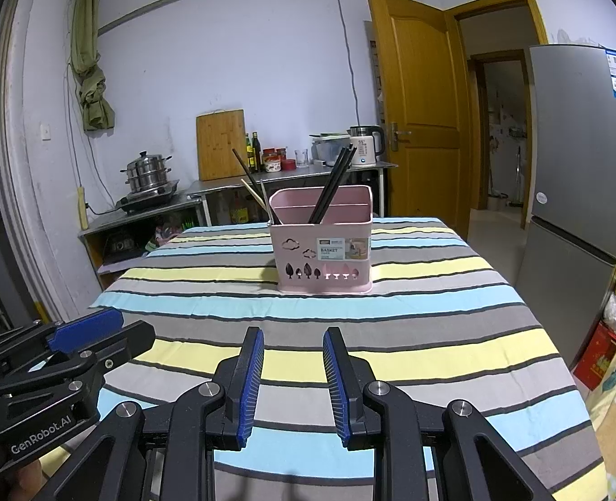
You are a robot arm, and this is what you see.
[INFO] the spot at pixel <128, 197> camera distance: 1236 millimeters.
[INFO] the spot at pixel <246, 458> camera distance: 182 millimeters.
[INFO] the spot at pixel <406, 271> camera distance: 441 millimeters.
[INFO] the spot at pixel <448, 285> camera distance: 384 millimeters.
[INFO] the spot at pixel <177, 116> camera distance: 1513 millimeters.
